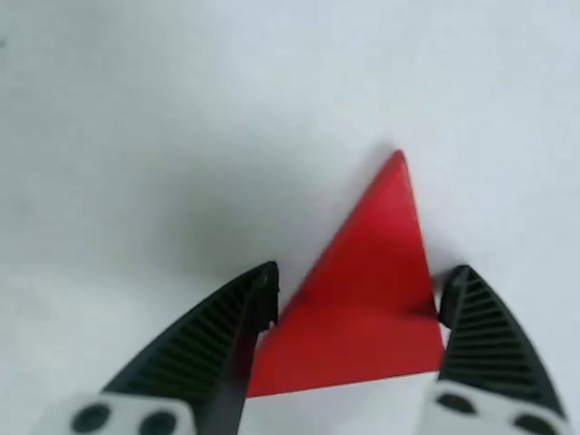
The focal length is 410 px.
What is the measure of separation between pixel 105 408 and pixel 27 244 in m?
0.093

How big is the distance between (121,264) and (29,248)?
3.3 cm

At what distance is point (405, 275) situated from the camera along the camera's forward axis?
12.7 cm

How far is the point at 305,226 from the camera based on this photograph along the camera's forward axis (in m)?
0.126

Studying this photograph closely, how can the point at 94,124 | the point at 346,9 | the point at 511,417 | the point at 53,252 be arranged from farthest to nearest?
1. the point at 53,252
2. the point at 94,124
3. the point at 346,9
4. the point at 511,417

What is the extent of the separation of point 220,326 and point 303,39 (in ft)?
0.232

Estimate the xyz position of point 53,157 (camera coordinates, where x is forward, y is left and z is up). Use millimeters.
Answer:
(124, 69, 18)

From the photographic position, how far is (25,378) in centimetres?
19.0

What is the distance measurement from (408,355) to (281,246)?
0.060 meters

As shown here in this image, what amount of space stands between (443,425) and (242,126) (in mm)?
82

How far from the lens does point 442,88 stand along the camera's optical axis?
100 millimetres

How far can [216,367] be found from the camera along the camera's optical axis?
0.088m

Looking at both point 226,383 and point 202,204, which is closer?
point 226,383

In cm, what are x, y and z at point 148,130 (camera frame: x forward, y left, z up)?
(11.5, 3.9, 2.4)

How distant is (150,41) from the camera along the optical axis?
4.03 inches

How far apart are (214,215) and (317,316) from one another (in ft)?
0.157

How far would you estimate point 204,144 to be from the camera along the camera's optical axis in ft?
0.379

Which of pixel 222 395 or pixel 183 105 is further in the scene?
pixel 183 105

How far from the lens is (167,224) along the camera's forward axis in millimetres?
132

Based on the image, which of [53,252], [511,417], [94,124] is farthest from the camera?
[53,252]

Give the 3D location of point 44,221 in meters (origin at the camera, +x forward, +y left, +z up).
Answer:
(0.138, 0.080, -0.001)

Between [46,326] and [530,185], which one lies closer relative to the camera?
[530,185]

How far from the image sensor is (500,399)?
7.3 cm
